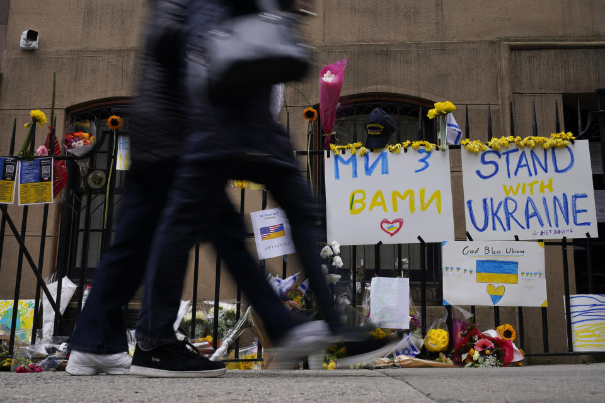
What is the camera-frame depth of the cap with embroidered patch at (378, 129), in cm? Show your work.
Edge pixels: (379, 107), (379, 149)
Actual span across the line of sight ≈ 34.8 cm
Span in pixels = 149 - 107 = 42 px
Focal length ≈ 530 px
Depth = focal length * actual span / span in pixels = 530 * 34.8 / 42 = 439.1 cm
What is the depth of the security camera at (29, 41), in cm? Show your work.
Edge pixels: (29, 29), (29, 50)
Actual span across the line of sight ≈ 28.7 cm
Span in pixels = 50 - 29 = 21 px
Depth = focal length * actual span / span in pixels = 530 * 28.7 / 21 = 724.3 cm
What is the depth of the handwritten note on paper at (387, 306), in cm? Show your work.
Edge pixels: (389, 277), (389, 328)
Actual span across the line of sight ≈ 37.8 cm
Span in pixels = 328 - 277 = 51 px
Depth = focal length * actual span / span in pixels = 530 * 37.8 / 51 = 392.8 cm
